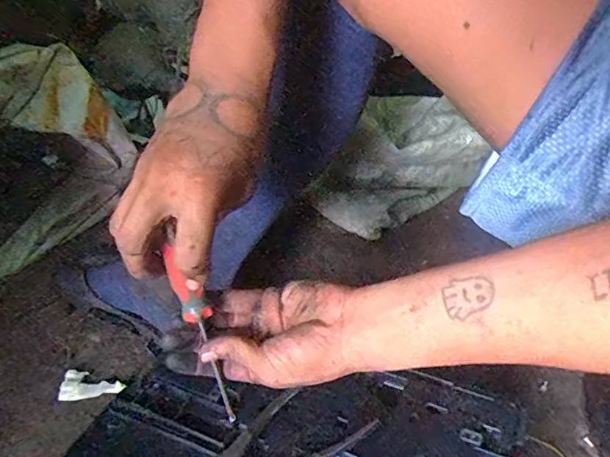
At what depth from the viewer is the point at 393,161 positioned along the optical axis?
77.7cm

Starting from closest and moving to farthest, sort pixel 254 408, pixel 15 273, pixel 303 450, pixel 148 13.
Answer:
pixel 303 450
pixel 254 408
pixel 15 273
pixel 148 13

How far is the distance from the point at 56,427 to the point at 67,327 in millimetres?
137

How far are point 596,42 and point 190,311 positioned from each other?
0.332 meters

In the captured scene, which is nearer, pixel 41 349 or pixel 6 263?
pixel 41 349

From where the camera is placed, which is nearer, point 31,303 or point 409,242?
point 31,303

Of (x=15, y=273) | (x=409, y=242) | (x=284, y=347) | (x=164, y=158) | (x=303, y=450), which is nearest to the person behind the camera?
(x=164, y=158)

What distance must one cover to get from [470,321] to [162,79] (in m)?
0.893

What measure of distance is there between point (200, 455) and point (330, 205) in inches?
17.43

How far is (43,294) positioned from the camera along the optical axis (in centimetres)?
68.0

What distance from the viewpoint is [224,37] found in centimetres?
33.4

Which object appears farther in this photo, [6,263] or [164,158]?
[6,263]

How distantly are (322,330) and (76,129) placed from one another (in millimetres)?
605

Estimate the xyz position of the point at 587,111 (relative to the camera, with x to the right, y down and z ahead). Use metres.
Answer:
(0.194, -0.080, 0.363)

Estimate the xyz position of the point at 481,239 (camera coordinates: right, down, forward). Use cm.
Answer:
(25.9, 1.7, 77.9)

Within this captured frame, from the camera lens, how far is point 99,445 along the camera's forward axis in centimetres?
43.7

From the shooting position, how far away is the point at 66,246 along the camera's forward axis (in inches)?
29.38

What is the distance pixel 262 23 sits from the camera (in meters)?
0.332

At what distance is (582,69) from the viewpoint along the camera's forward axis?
0.360 metres

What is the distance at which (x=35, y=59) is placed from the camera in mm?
752

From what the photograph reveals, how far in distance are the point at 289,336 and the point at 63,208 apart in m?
0.560

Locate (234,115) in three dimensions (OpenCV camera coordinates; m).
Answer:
(-0.044, -0.070, 0.327)

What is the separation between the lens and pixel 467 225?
792 mm
